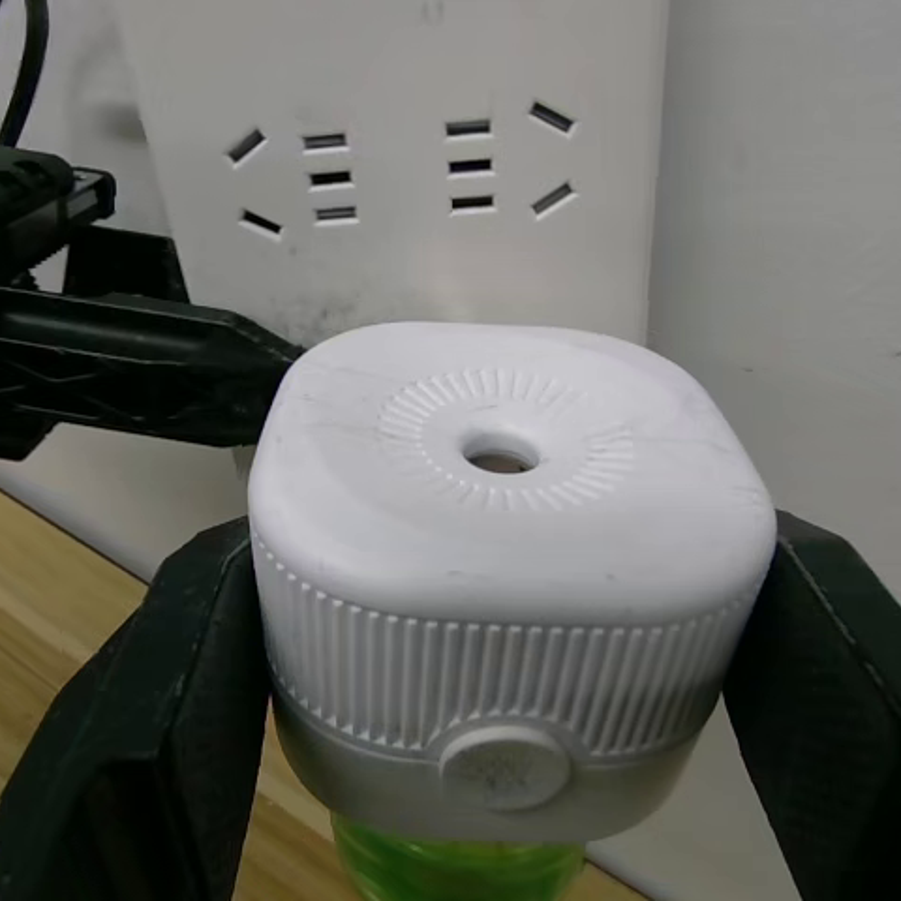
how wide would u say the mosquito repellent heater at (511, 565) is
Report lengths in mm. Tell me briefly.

The breadth of the mosquito repellent heater at (511, 565) is about 51 mm.

